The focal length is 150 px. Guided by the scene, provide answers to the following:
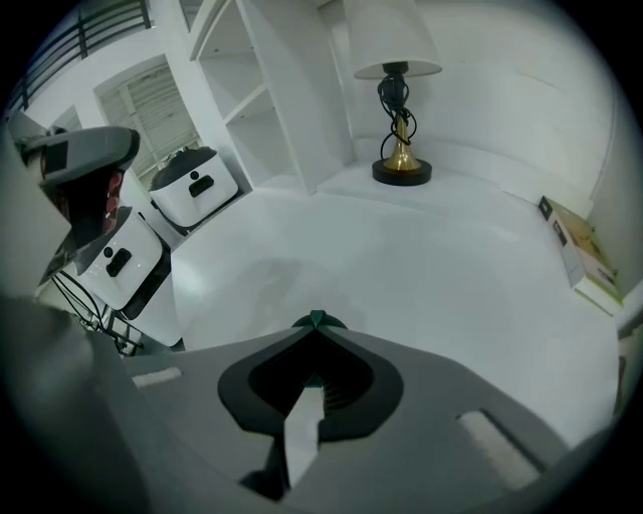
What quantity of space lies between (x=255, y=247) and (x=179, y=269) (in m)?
0.23

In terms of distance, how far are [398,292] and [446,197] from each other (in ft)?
0.70

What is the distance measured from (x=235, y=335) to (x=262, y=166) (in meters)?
0.53

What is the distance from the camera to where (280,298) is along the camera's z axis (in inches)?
7.03

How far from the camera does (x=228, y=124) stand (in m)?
0.33

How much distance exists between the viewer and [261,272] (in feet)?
0.71

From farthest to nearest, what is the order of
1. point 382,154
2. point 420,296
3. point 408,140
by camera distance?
point 382,154 → point 408,140 → point 420,296

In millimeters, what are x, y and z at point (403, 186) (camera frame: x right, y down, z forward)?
(164, -130, 259)

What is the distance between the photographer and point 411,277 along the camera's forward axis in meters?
0.15

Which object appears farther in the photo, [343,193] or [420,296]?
[343,193]

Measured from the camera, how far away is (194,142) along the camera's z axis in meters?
3.28

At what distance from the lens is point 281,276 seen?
0.20m

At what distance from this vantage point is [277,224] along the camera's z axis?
0.972ft

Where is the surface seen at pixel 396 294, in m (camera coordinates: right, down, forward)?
(0.081, 0.044, 0.147)

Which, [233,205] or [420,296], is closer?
[420,296]

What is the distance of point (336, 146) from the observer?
34.7 cm

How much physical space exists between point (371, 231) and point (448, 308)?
5.56 inches

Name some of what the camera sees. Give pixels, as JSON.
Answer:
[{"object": "small dark-green point", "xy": [313, 319]}]
